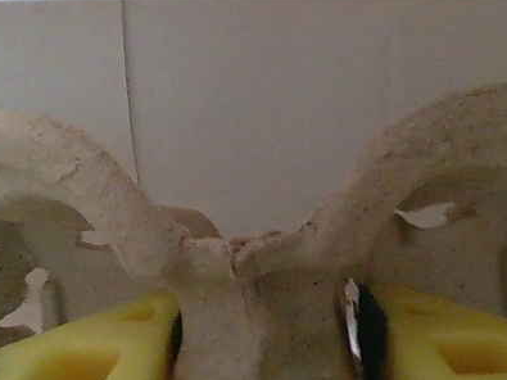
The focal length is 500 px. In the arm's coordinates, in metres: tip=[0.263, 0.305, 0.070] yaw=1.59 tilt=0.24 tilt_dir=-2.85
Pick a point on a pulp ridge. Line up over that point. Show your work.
Pulp ridge: at (438, 149)
Spot straight below the gripper: (289, 204)
Offset right in the image ≈ 0.024 m
Offset up in the image ≈ 0.036 m
Image right, in the arm's axes = (cos(yaw), sin(yaw)) = (cos(1.59), sin(1.59)) = (-0.019, 1.000)
Image up, in the arm's axes = (-sin(yaw), cos(yaw)) = (-1.000, -0.019)
Move = offset right * image right + offset up * image up = 0.024 * (-0.019, 1.000) + 0.036 * (-1.000, -0.019) = (-0.036, 0.023) m
Target = tip + move = (0.263, 0.305) + (-0.036, 0.023) = (0.227, 0.328) m
Distance to move = sqrt((-0.036)^2 + 0.023^2) = 0.043 m
Lined up to begin with (within 0.02 m)? 0.043 >= 0.02, so no
